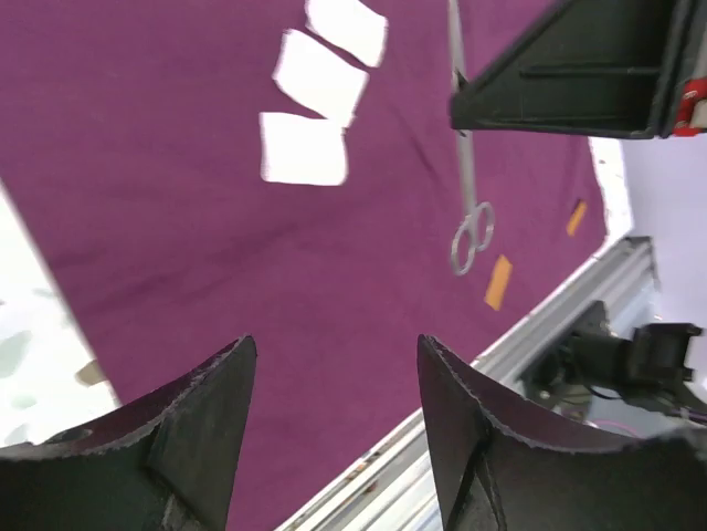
So how far away from us is pixel <370, 215> in this picture?
a) 35 cm
b) 74 cm
c) 156 cm
Answer: a
Depth estimate for pixel <175, 385>, please.
a) 10 cm
b) 17 cm
Answer: a
Where along the depth axis is pixel <428, 158>, counting from the camera?
a) 39 cm
b) 64 cm
c) 24 cm
d) 105 cm
Answer: a
Tell me how far into the scene pixel <549, 18> sits, measured from the camera.
a) 23 cm
b) 16 cm
Answer: b
What's the camera's distance to pixel <381, 162>?
a) 36 cm
b) 17 cm
Answer: a
Check: pixel <151, 242> nearer than 20 cm to camera?
a) No
b) Yes
Answer: a
How far is pixel <105, 230> from me, looking through this camera?
a) 11 cm
b) 24 cm
Answer: b
